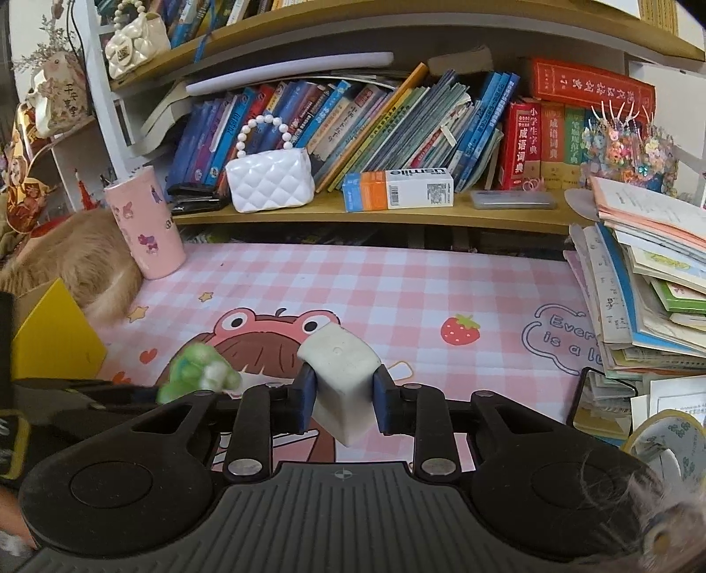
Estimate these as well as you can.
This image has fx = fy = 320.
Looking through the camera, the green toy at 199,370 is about 0.210 m away.
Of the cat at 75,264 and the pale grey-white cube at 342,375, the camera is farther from the cat.
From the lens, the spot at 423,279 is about 0.365 m away.
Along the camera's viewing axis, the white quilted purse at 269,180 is 0.446 m out.
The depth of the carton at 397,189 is 0.407 m.
